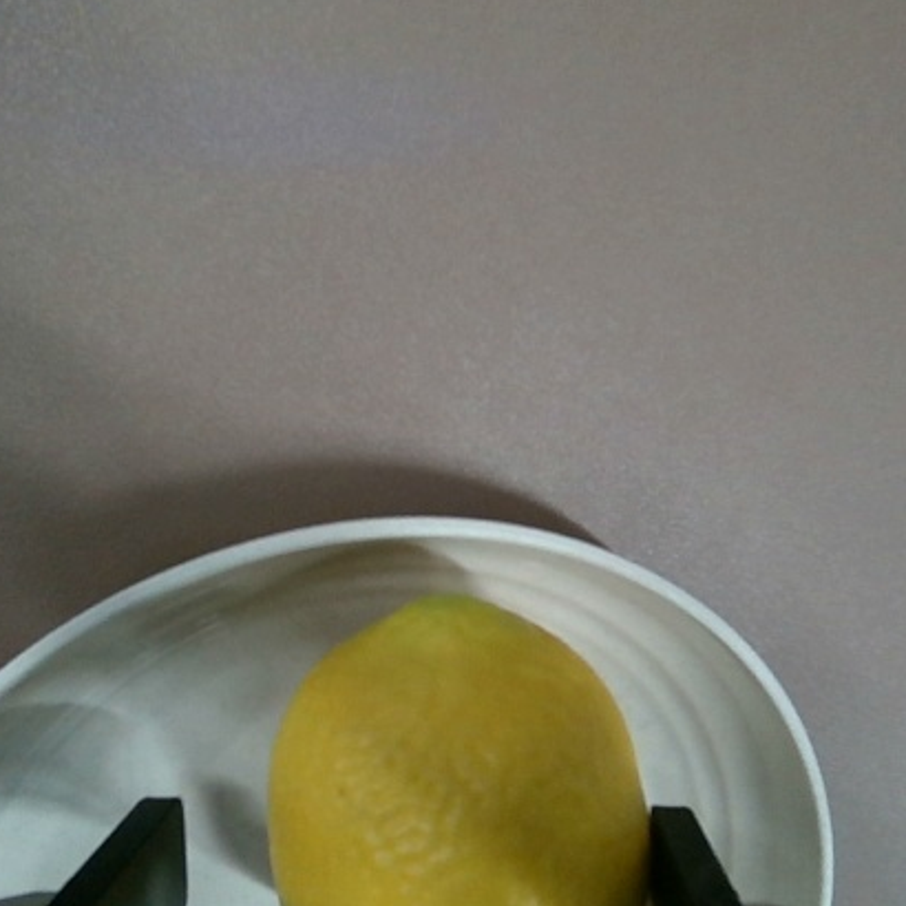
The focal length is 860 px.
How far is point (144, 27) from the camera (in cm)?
13.8
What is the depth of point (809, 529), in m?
0.20
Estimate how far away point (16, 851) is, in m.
0.15
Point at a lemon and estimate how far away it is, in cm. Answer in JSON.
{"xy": [462, 820], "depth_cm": 12.2}
